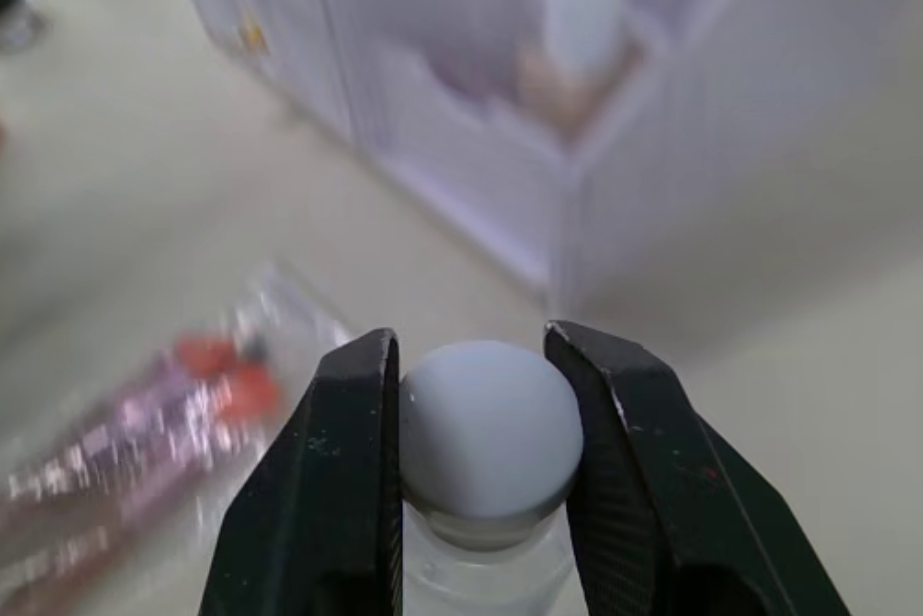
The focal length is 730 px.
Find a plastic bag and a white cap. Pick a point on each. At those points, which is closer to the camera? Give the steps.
Plastic bag: at (70, 521), depth ≈ 23.1 cm
White cap: at (491, 436), depth ≈ 7.9 cm
Compare the depths: 7.9 < 23.1
Closer to the camera: white cap
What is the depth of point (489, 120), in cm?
23.2
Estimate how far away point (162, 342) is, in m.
0.275
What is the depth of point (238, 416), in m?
0.249
